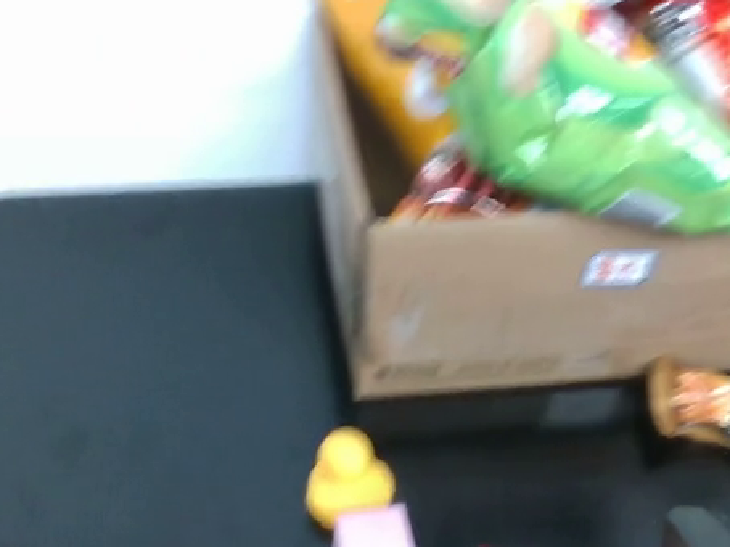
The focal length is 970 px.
Prompt: Please estimate how far the point at (168,63) lies from the point at (57,491). [m] Just the number.
Response: 0.30

Prompt: please estimate depth for the point at (685,370)
[m] Just the number.
Response: 0.62

Prompt: Is the point at (57,491) farther from the camera than the point at (159,340)? Answer yes or no.
Response: No.

Prompt: From where this photo was taken, how far away is the point at (180,266)? [m] Just the number.
Response: 0.67

Prompt: Which has the larger depth value, the point at (106,489) or the point at (168,63)?
Response: point at (168,63)

Prompt: How far away from the viewer does the point at (343,161) sit? [m] Just the number.
Response: 0.57

